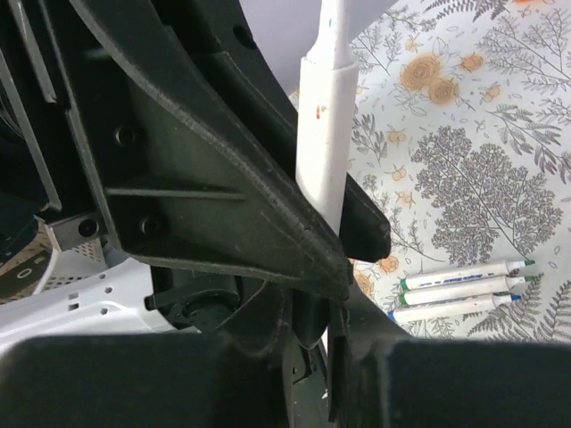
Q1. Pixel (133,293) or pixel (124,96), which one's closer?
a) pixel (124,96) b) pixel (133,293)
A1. a) pixel (124,96)

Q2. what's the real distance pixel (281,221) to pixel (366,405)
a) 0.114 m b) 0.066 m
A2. b) 0.066 m

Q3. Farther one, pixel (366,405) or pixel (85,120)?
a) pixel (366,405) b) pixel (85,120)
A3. b) pixel (85,120)

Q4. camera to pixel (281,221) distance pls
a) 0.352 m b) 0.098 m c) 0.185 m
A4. b) 0.098 m

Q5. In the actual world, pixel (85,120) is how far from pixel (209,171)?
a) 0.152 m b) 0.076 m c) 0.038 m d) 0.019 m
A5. c) 0.038 m

